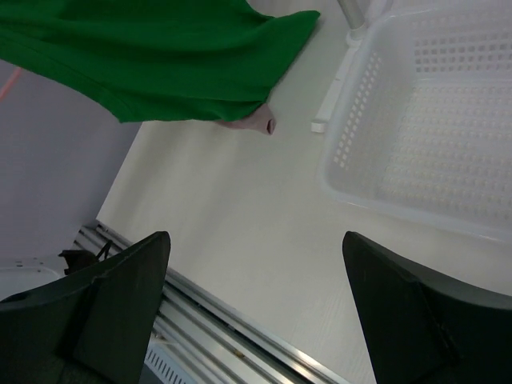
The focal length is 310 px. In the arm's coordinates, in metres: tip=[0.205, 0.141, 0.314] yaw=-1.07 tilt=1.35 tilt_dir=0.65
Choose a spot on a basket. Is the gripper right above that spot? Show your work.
Basket: at (418, 151)
Spot straight below the gripper: (393, 299)
Error right in the picture: about 0.067 m
Error up in the picture: about 0.185 m
Picture right, in the arm's axes = (cos(yaw), sin(yaw)) = (cos(-1.07), sin(-1.07)) = (0.480, -0.877)
Picture up, in the arm's axes = (-sin(yaw), cos(yaw)) = (0.877, 0.480)
Move = error right * picture right + error up * picture up = 0.067 * (0.480, -0.877) + 0.185 * (0.877, 0.480) = (0.194, 0.030) m
Target = tip + move = (0.205, 0.141) + (0.194, 0.030) = (0.399, 0.171) m
Distance to move = sqrt(0.194^2 + 0.030^2) = 0.196 m
Lined up (within 0.02 m)? 0.196 >= 0.02, so no
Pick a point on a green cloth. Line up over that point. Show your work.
Green cloth: at (168, 60)
Spot straight below the gripper: (393, 299)
Error right in the picture: about -0.202 m
Error up in the picture: about 0.317 m
Picture right, in the arm's axes = (cos(yaw), sin(yaw)) = (cos(-1.07), sin(-1.07)) = (0.480, -0.877)
Picture up, in the arm's axes = (-sin(yaw), cos(yaw)) = (0.877, 0.480)
Move = error right * picture right + error up * picture up = -0.202 * (0.480, -0.877) + 0.317 * (0.877, 0.480) = (0.181, 0.329) m
Target = tip + move = (0.205, 0.141) + (0.181, 0.329) = (0.386, 0.470) m
Distance to move = sqrt(0.181^2 + 0.329^2) = 0.376 m
Already lined up (within 0.02 m)? 0.376 >= 0.02, so no
